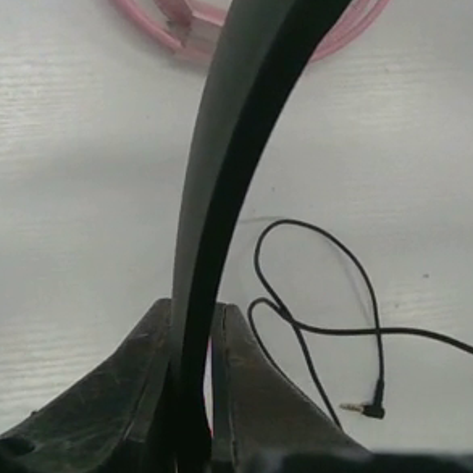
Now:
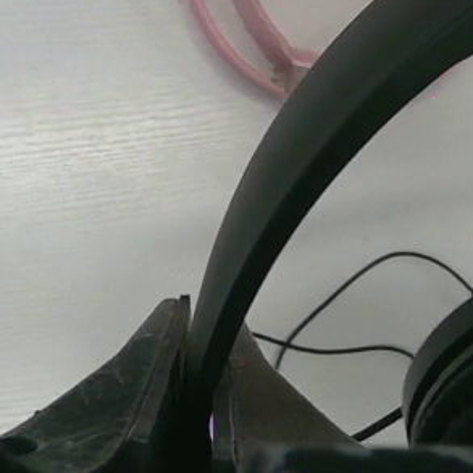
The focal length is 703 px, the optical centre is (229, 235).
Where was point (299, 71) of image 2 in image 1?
[201, 22]
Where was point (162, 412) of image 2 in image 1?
on the gripper
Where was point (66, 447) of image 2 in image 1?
on the gripper
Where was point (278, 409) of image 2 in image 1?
on the gripper
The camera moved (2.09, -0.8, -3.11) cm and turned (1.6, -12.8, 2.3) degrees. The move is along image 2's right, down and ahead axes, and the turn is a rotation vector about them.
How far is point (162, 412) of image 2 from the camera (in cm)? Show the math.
Same point in image 1: it moves with the camera, so can't triangulate
Depth by eye: about 8.8 cm
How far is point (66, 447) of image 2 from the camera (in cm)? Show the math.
Same point in image 1: it moves with the camera, so can't triangulate
Depth by eye: about 7.3 cm
